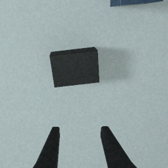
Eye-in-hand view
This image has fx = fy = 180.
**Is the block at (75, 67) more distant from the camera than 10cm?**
yes

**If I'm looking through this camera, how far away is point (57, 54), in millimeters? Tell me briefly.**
Relative to the camera, point (57, 54) sits at a depth of 249mm.

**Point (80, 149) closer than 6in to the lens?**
no

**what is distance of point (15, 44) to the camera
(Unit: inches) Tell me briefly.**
Point (15, 44) lies at roughly 10.5in from the camera.

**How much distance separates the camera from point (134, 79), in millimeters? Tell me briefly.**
Along the camera's viewing axis, point (134, 79) is 306mm out.

